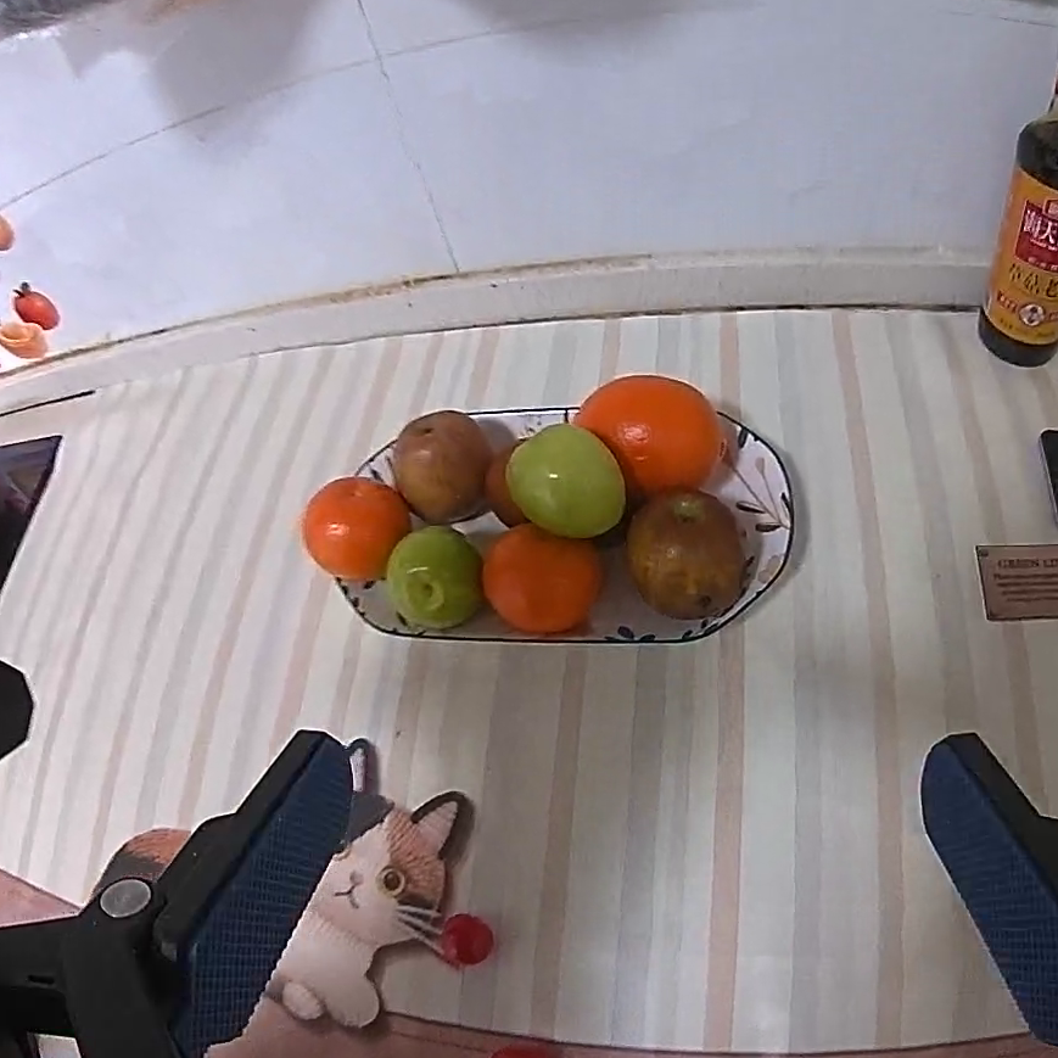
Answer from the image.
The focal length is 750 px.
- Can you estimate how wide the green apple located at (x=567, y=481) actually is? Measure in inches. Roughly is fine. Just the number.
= 2
